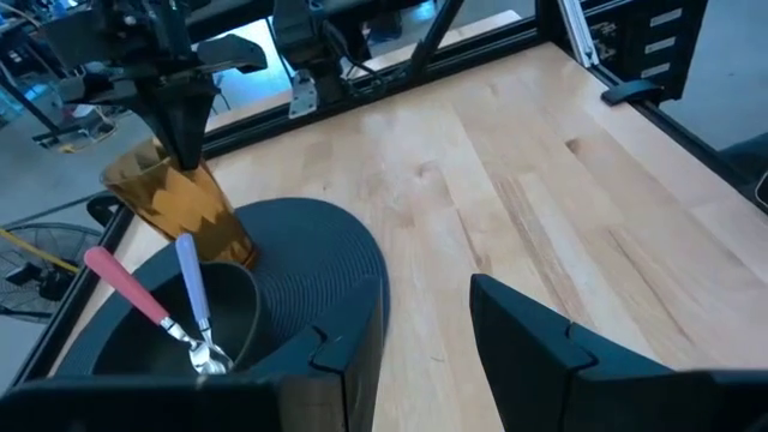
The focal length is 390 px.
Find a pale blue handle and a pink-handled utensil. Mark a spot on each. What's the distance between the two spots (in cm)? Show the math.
Pale blue handle: pixel (185, 241), depth ≈ 34.9 cm
Pink-handled utensil: pixel (102, 263), depth ≈ 33.5 cm
Difference across the image ≈ 6.8 cm
Depth difference = 34.9 - 33.5 = 1.4 cm
Distance = √(difference across the image² + depth difference²) = √(6.8² + 1.4²) = 6.9 cm
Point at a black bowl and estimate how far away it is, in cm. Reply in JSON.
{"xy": [142, 352], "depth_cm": 33.3}
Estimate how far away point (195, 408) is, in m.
0.036
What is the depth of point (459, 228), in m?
0.391
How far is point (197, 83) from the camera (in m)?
0.336
